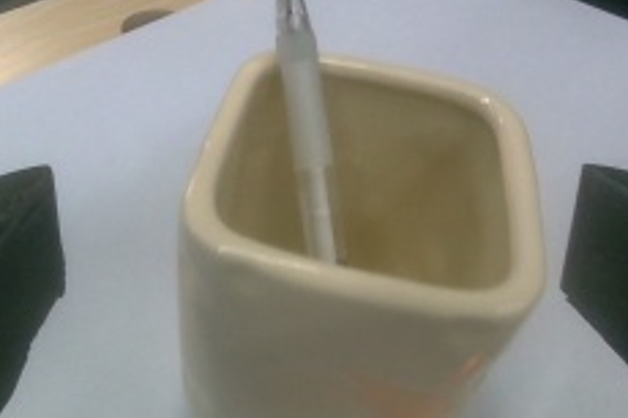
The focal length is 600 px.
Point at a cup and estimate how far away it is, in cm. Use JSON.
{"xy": [339, 353], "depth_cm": 13.2}
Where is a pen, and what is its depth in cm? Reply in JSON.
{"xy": [307, 121], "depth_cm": 15.9}
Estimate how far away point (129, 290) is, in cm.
23.7
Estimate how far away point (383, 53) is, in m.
0.377
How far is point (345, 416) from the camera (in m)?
0.153
